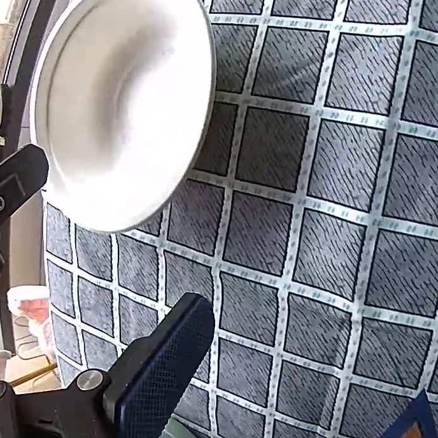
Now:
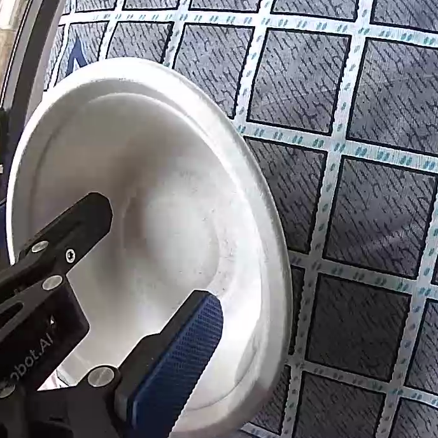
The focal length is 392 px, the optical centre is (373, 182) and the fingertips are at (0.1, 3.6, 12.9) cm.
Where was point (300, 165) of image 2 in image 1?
[240, 35]
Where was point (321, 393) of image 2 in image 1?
[245, 209]
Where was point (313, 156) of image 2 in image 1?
[249, 29]
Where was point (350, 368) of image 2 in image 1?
[266, 183]
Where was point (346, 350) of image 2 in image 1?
[264, 166]
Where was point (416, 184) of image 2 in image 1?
[314, 39]
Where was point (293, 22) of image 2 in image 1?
out of view
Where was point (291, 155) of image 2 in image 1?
[235, 30]
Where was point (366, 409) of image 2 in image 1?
[278, 222]
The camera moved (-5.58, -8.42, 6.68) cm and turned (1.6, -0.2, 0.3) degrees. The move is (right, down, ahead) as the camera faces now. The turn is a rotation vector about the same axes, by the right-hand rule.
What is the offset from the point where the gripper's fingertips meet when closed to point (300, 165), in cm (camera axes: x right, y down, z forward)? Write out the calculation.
Same point in image 1: (240, 35)
Lens distortion: too large to triangulate
Estimated depth ≈ 17.6 cm
Right of the camera = (x − centre x) × depth / focal length = (300 − 373) × 17.6 / 392 = -3.3 cm
Down from the camera = (y − centre y) × depth / focal length = (165 − 182) × 17.6 / 392 = -0.8 cm
From the fingertips = (right, down, depth) − fingertips = (-3.3, -0.8, 17.6) − (0.1, 3.6, 12.9) = (-3.4, -4.4, 4.7) cm
Between the fingers? no
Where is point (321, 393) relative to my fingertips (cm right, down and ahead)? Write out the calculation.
Same point in image 1: (245, 209)
Lens distortion: too large to triangulate
Estimated depth ≈ 18.2 cm
Right of the camera ≈ -2.7 cm
Down from the camera ≈ 11.0 cm
From the fingertips = (right, down, depth) − fingertips = (-2.7, 11.0, 18.2) − (0.1, 3.6, 12.9) = (-2.8, 7.4, 5.3) cm
Between the fingers? no
